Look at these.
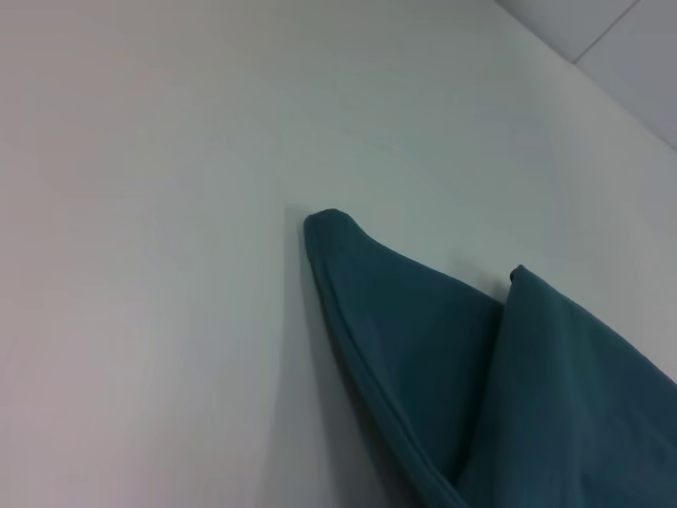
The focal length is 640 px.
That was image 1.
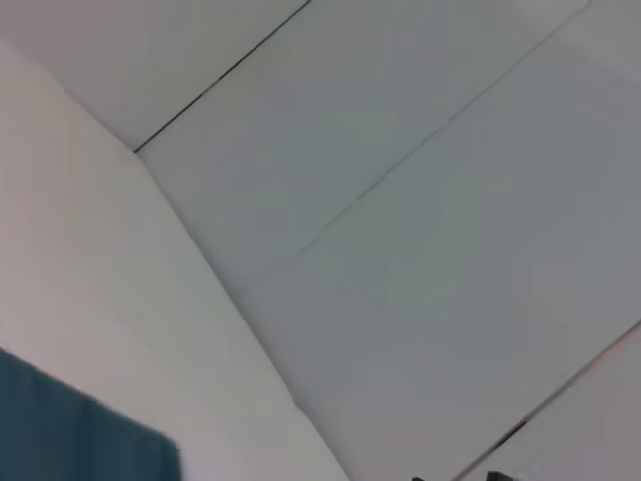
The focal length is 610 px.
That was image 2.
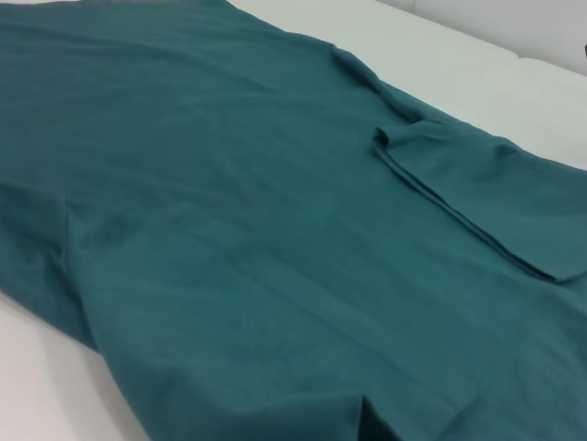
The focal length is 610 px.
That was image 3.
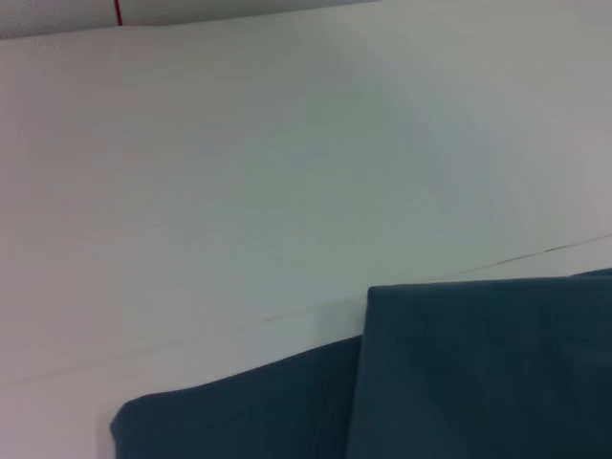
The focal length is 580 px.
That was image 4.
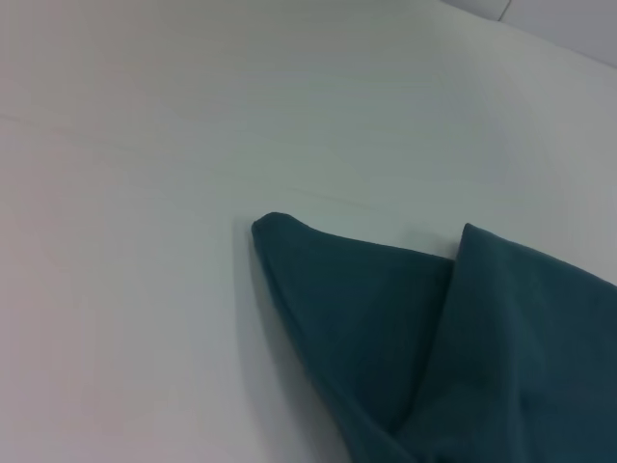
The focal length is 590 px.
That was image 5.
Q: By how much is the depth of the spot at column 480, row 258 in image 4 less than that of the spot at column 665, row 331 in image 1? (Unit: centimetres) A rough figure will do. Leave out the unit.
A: 16
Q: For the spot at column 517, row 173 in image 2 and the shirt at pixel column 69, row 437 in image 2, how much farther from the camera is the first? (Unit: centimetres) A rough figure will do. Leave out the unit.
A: 54
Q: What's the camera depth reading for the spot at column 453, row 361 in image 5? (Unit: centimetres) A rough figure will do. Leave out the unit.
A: 28
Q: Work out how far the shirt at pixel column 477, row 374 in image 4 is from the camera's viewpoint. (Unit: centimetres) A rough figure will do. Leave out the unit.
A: 27
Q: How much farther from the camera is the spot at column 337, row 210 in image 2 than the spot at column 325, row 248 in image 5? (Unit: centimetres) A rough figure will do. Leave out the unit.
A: 61
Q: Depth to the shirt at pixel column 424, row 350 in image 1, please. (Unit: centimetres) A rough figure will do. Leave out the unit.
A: 29
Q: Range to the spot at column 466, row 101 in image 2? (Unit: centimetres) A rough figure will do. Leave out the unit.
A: 92
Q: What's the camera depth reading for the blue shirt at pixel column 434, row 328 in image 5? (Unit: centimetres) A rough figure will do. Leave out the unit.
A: 30
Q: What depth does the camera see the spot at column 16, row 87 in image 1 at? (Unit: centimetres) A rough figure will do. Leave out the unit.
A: 23
